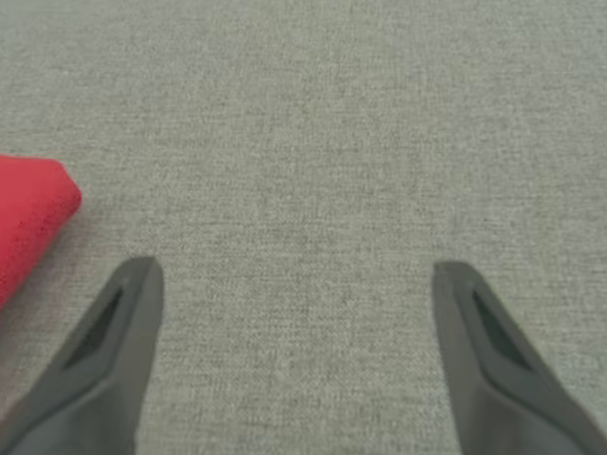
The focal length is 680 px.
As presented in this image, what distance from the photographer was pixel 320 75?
248 mm

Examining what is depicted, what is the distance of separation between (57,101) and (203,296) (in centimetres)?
11.7

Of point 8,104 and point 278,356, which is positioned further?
point 8,104

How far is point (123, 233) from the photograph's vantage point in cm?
19.5

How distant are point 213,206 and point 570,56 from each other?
0.141 metres

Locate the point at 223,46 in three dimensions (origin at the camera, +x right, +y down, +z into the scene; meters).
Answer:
(-0.032, -0.072, 0.270)

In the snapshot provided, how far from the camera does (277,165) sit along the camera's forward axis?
0.212m

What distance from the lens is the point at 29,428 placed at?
0.073 metres

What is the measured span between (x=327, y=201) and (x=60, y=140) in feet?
0.323

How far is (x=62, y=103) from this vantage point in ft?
0.816

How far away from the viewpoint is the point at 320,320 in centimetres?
17.0

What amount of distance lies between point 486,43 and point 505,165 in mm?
72

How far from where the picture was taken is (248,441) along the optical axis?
149mm

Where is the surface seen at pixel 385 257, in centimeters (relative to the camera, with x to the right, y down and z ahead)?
(2.1, 0.8, 18.2)

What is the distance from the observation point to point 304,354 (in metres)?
0.163

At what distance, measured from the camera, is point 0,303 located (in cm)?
16.4

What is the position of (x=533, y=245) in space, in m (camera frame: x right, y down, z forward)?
(0.060, 0.005, 0.183)

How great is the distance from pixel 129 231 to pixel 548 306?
0.374 ft

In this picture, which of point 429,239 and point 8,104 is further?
point 8,104

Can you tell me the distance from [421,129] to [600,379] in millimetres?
97
